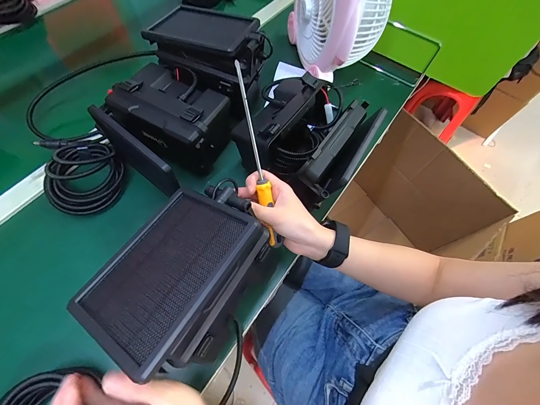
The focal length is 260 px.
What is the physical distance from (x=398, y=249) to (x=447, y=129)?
1083 mm

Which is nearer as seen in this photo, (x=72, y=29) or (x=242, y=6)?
(x=72, y=29)

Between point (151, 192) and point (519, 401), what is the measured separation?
474 millimetres

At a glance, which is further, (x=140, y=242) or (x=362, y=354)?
(x=362, y=354)

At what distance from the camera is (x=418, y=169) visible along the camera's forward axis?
1.035 m

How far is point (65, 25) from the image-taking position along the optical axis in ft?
2.232

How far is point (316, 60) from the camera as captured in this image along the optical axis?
1.756 ft

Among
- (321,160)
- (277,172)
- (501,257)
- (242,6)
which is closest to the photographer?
(321,160)

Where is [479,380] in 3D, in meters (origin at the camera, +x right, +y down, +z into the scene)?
(0.163, 0.138, 0.205)

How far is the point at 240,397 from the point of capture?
0.915 m

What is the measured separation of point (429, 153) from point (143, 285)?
3.409ft

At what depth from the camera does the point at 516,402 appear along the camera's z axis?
0.175 metres

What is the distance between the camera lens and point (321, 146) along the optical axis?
367 mm

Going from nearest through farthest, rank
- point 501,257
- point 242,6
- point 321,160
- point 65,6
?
point 321,160 → point 65,6 → point 501,257 → point 242,6

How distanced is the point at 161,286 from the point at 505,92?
1.409 metres

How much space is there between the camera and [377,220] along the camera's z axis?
45.67 inches

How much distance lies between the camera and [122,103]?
40.3 cm

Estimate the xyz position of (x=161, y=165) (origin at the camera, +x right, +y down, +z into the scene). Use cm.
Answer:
(-14.1, -4.9, 34.3)

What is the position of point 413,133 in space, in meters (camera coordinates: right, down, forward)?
(0.495, -0.239, 0.910)

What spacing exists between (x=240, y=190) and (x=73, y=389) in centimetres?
25.2

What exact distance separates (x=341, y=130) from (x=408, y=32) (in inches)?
14.32

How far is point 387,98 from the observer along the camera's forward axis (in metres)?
0.592

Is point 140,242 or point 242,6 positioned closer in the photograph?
point 140,242
